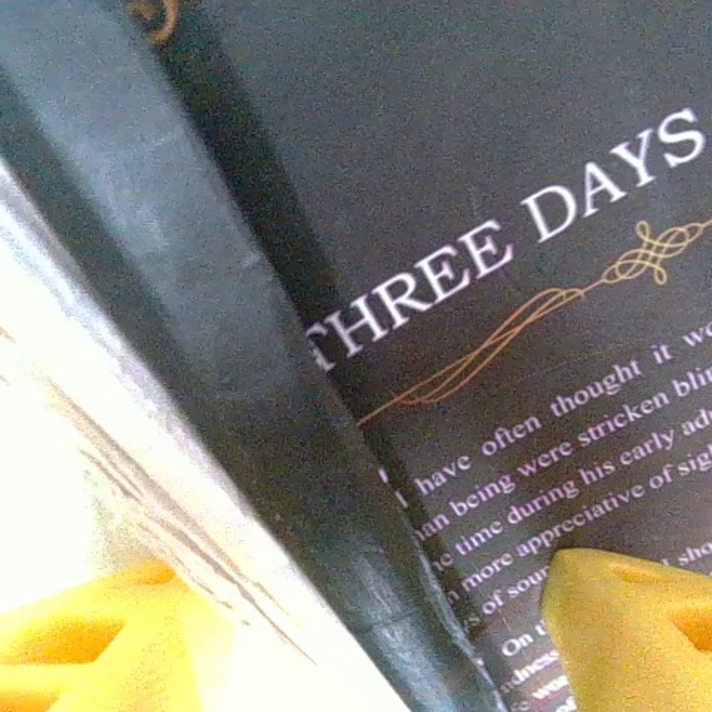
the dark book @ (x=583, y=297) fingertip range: 5 centimetres
